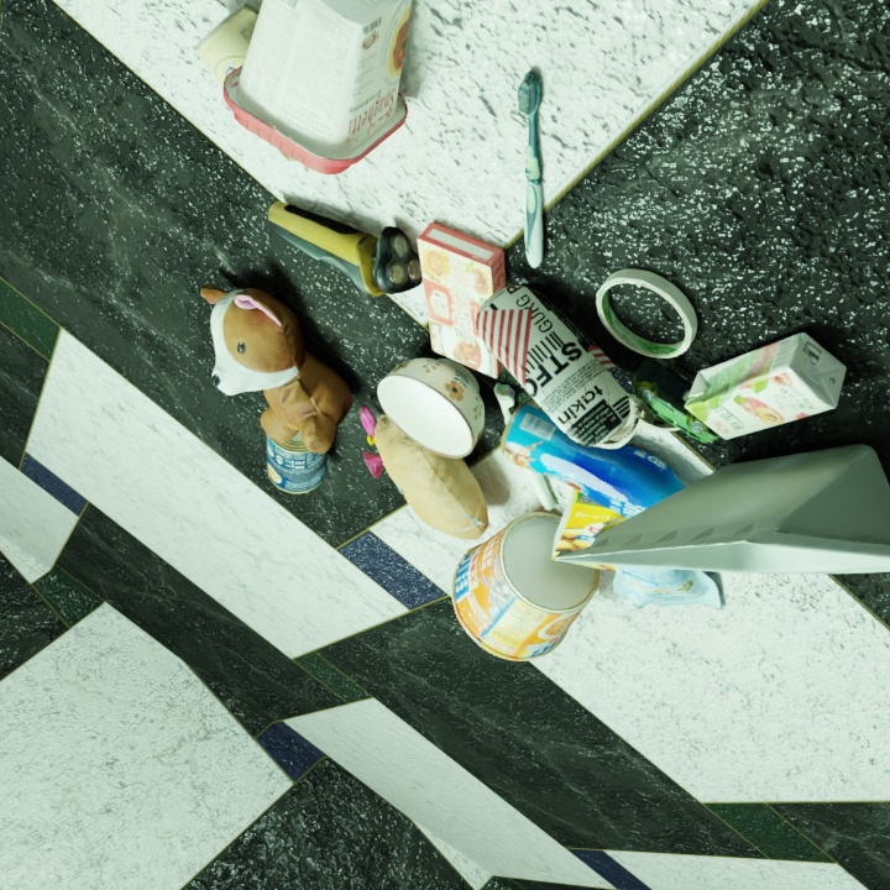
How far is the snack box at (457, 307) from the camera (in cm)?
102.9
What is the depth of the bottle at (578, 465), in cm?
107.8
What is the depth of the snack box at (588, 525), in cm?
116.9
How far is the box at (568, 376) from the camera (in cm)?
97.4
